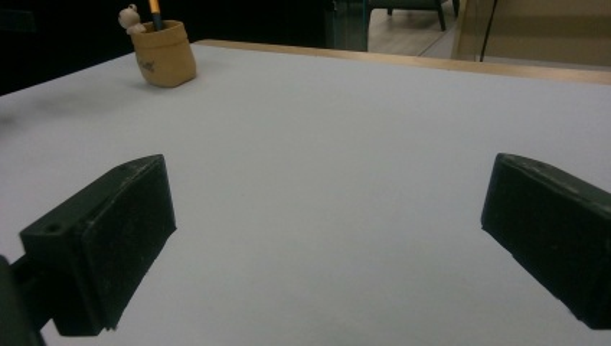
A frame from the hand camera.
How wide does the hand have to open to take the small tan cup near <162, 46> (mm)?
~77mm.
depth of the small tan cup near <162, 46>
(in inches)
~16.6in.
